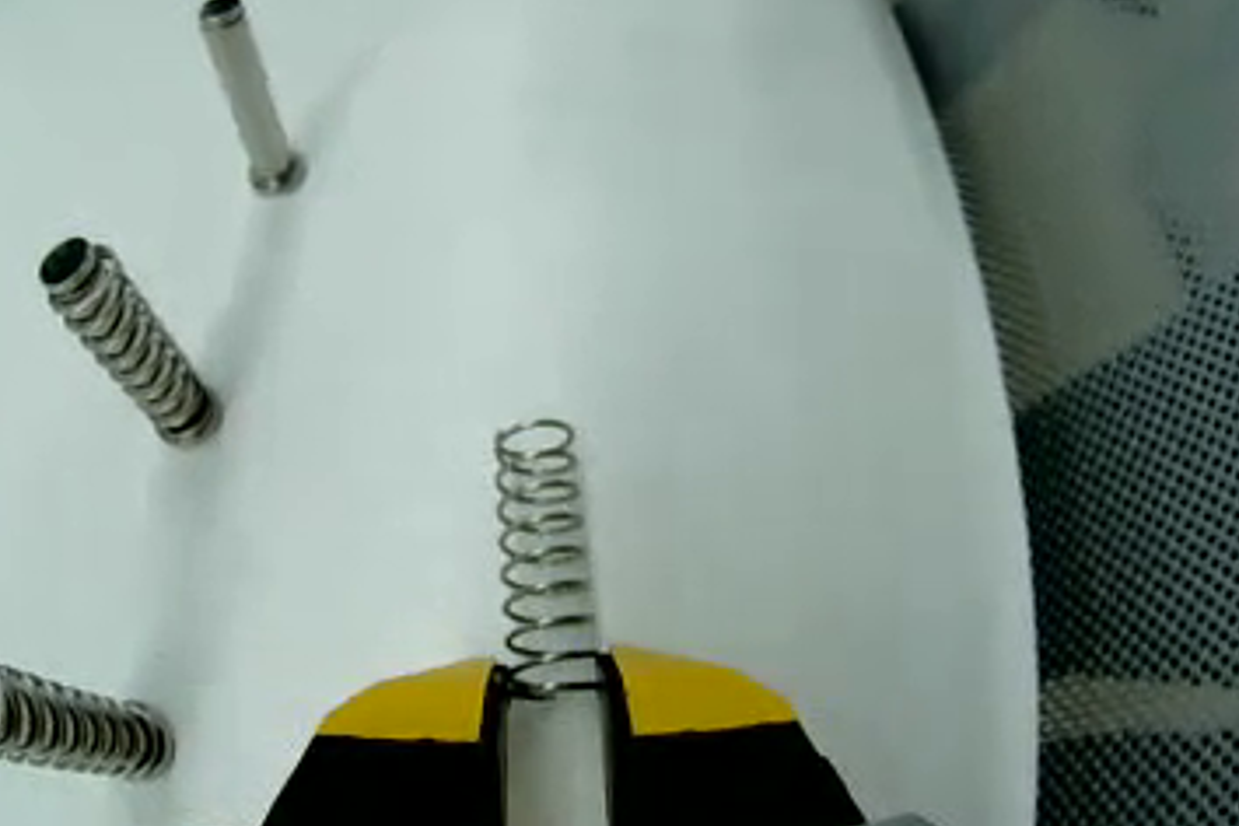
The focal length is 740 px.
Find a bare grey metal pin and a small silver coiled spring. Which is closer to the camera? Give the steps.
Bare grey metal pin: at (239, 92), depth: about 17.4 cm
Small silver coiled spring: at (544, 519), depth: about 14.6 cm
Compare the depths: 14.6 < 17.4
Closer: small silver coiled spring
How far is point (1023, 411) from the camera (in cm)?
18.7
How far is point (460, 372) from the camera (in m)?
0.167
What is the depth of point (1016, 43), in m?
0.205
